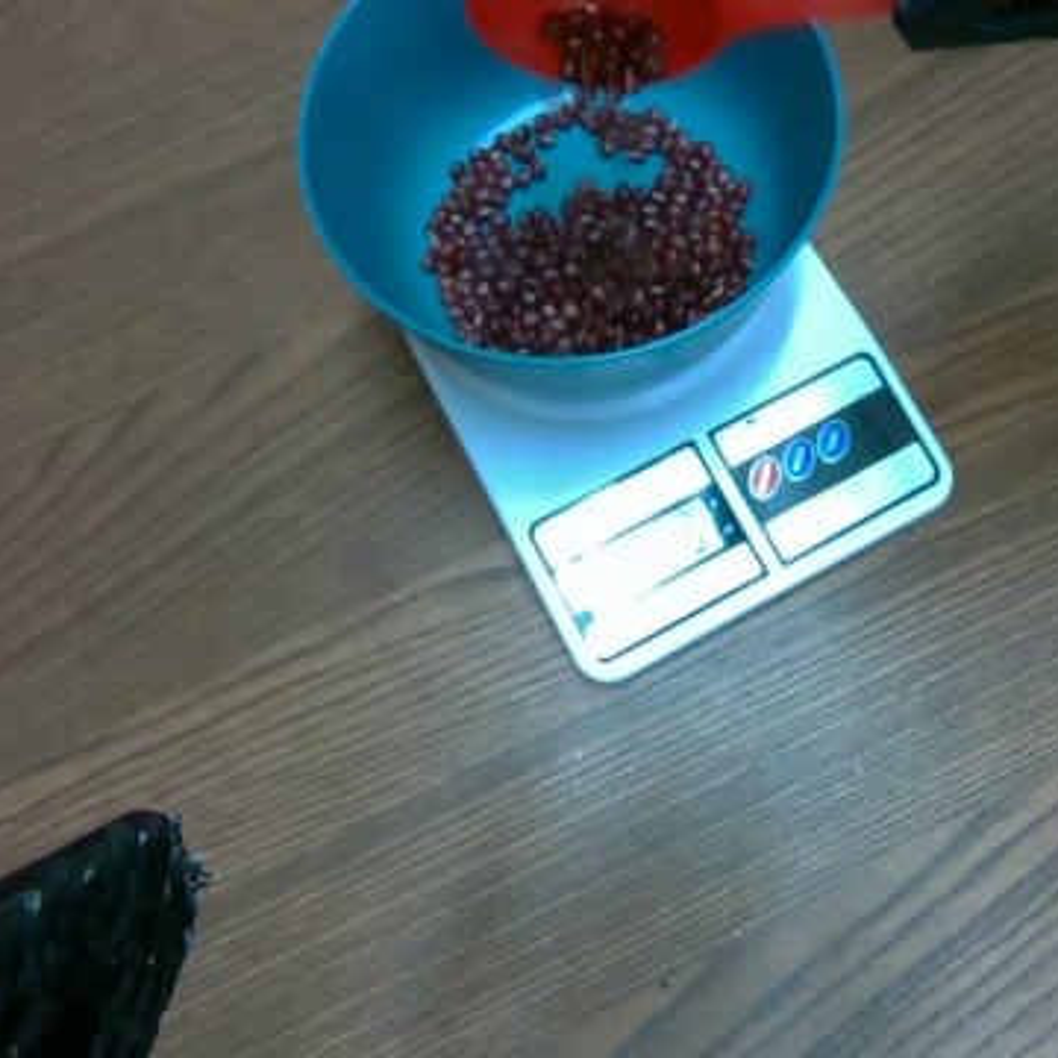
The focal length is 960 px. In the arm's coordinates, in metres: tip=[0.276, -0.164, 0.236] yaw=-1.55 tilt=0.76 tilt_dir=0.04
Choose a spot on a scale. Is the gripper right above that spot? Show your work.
Scale: pixel (689, 489)
Where the gripper would land: (668, 845)
Error right in the picture ≈ 0.008 m
Error up in the picture ≈ 0.122 m
Picture right, in the arm's axes = (cos(yaw), sin(yaw)) = (cos(-1.55), sin(-1.55)) = (0.021, -1.000)
Picture up, in the arm's axes = (-sin(yaw), cos(yaw)) = (1.000, 0.021)
Move = error right × picture right + error up × picture up = 0.008 × (0.021, -1.000) + 0.122 × (1.000, 0.021) = (0.122, -0.005) m
New position = tip + move = (0.276, -0.164) + (0.122, -0.005) = (0.398, -0.169) m
Length of the move = √(0.122² + (-0.005)²) = 0.122 m
Lined up (within 0.02 m)? 0.122 ≥ 0.02, so no
